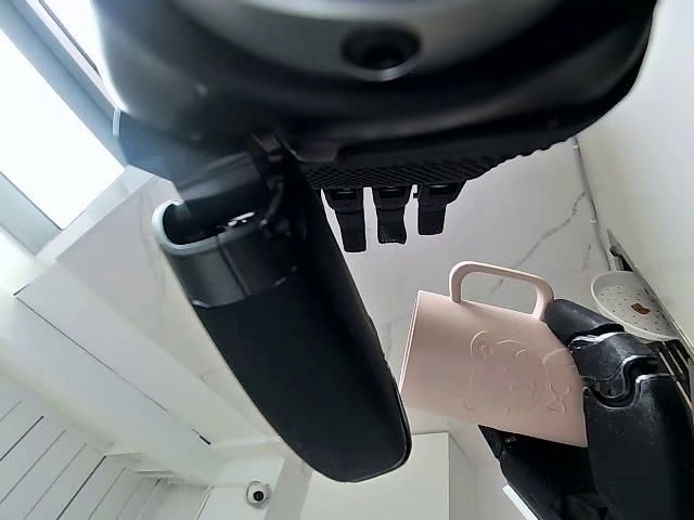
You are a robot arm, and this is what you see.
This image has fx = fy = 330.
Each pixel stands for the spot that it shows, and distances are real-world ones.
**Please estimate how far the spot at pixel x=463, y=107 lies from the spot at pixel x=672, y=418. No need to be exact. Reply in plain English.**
The actual distance between the spot at pixel x=463, y=107 and the spot at pixel x=672, y=418 is close to 149 mm.

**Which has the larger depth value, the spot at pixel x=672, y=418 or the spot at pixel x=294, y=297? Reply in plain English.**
Comparing how far the spot at pixel x=672, y=418 and the spot at pixel x=294, y=297 are from the camera, the farther is the spot at pixel x=672, y=418.

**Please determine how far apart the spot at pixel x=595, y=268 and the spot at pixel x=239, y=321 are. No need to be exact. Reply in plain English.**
The vector from the spot at pixel x=595, y=268 to the spot at pixel x=239, y=321 has a length of 1065 mm.

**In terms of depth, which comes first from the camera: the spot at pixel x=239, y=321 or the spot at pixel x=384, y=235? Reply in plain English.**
Looking at the spot at pixel x=239, y=321 and the spot at pixel x=384, y=235, the camera sits closer to the spot at pixel x=239, y=321.

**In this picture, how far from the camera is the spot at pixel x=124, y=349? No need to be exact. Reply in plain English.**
The spot at pixel x=124, y=349 has a depth from the camera of 1317 mm.

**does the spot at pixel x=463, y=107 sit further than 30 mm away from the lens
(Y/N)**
Y

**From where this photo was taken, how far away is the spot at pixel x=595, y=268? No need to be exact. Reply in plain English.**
From where the picture was taken, the spot at pixel x=595, y=268 is about 876 mm away.

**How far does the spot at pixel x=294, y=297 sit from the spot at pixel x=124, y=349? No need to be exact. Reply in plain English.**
The actual distance between the spot at pixel x=124, y=349 and the spot at pixel x=294, y=297 is close to 1561 mm.

